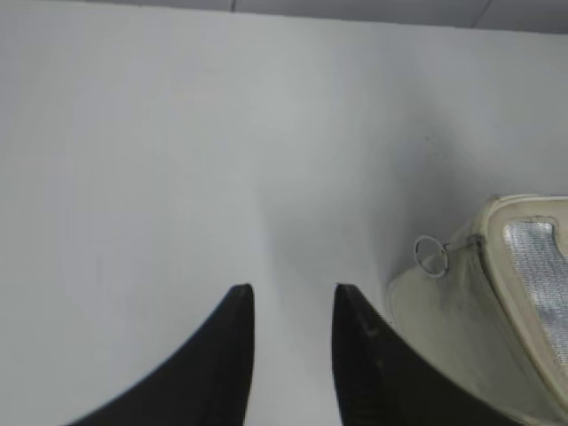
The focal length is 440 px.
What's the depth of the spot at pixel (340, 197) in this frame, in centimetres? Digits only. 43.7
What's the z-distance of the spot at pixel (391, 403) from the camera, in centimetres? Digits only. 6.7
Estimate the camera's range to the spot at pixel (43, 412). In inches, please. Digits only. 12.0
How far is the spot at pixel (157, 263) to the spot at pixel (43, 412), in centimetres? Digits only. 12.9
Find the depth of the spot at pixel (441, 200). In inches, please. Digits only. 18.1
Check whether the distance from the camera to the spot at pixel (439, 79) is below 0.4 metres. no
